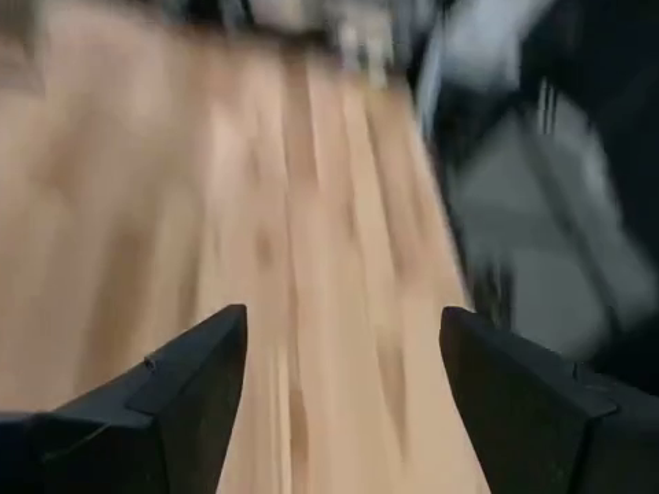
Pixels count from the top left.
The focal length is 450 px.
Input: Can you tell how far the surface at (x=221, y=174) is from the camera?
Output: About 51.0 centimetres.
Input: When you look at this picture and think about how far things are from the camera, which would you say is nearer, the surface at (x=567, y=276) or the surface at (x=98, y=323)?
Output: Going with the surface at (x=98, y=323).
Input: Would you say the surface at (x=618, y=397) is behind the surface at (x=191, y=276), depth-wise, from the camera's view? Return a boolean.
Output: False
Input: Is the separation between the surface at (x=126, y=70) and the camera under 40 centimetres? Return a boolean.
Output: False
